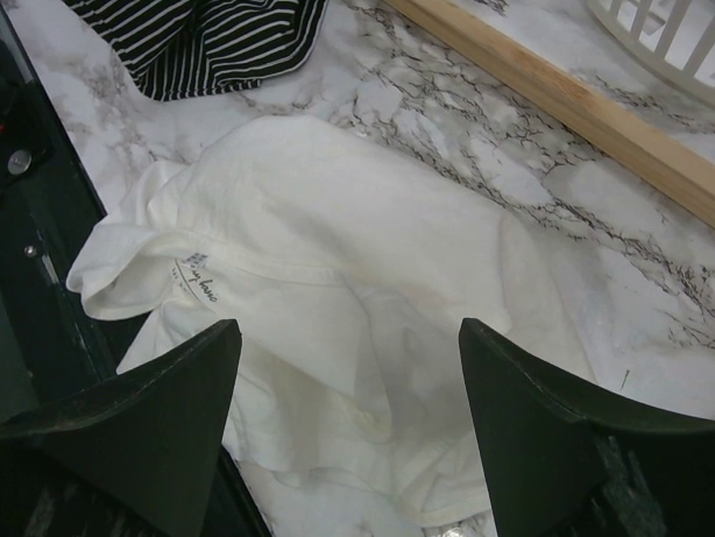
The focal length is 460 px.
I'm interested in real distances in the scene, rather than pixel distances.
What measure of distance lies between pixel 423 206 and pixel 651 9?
19.5cm

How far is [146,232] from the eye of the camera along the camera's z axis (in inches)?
14.16

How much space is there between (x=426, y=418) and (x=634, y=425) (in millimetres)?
159

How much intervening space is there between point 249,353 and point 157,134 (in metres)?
0.265

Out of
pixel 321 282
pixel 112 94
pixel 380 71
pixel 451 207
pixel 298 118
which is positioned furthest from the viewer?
pixel 112 94

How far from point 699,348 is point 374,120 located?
0.277 m

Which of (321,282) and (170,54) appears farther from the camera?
(170,54)

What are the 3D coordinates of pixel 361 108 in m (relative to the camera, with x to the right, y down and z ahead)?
(0.003, -0.132, 0.379)

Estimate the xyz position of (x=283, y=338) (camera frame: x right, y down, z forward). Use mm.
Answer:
(-45, 42, 278)

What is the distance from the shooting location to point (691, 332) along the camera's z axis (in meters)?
0.275

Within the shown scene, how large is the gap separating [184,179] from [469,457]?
291 mm

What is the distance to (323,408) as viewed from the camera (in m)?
0.317

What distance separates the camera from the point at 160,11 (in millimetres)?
388

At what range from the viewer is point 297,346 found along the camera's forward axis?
0.274 meters

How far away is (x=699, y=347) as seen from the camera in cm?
27.2

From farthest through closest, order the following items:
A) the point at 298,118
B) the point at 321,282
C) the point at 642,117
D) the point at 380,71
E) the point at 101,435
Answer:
1. the point at 380,71
2. the point at 642,117
3. the point at 298,118
4. the point at 321,282
5. the point at 101,435

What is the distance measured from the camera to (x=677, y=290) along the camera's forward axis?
282 millimetres

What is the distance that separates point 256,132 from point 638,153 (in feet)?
0.791

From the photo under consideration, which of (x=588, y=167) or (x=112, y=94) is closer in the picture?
(x=588, y=167)

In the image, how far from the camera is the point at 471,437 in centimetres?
27.8

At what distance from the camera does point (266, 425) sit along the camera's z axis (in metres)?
0.281

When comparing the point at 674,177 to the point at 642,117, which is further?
the point at 642,117

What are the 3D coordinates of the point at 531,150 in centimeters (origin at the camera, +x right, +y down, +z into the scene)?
(12.7, -8.6, 33.0)
